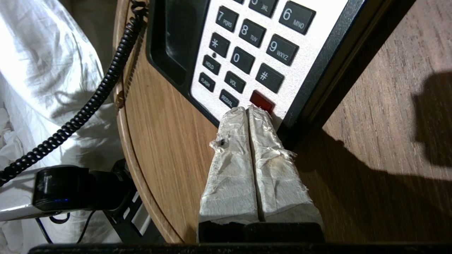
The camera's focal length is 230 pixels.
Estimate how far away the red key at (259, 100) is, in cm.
12.8
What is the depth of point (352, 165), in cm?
13.1
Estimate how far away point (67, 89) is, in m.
0.441
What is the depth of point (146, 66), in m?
0.262
